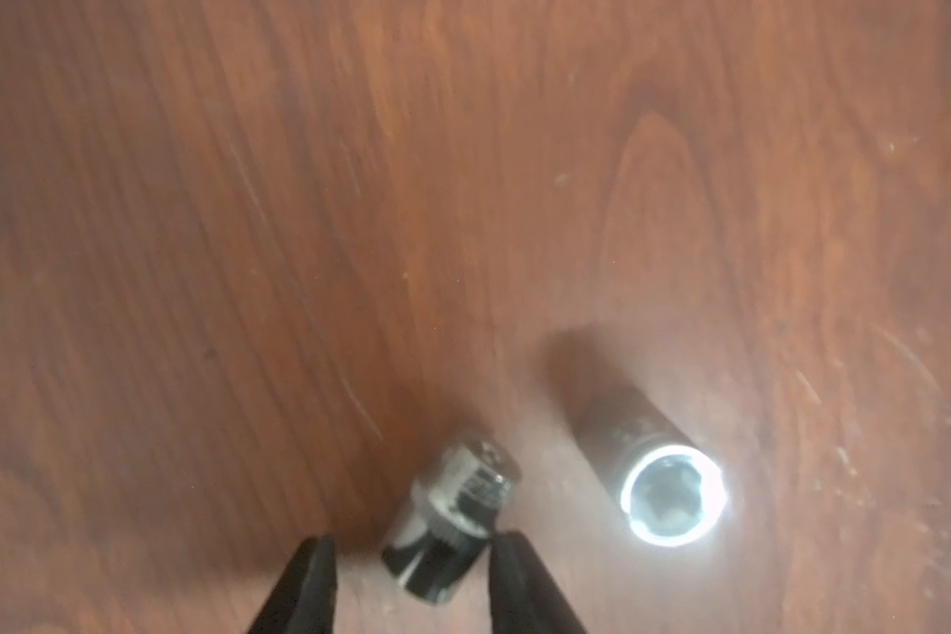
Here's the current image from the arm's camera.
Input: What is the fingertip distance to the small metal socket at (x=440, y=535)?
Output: About 0.3in.
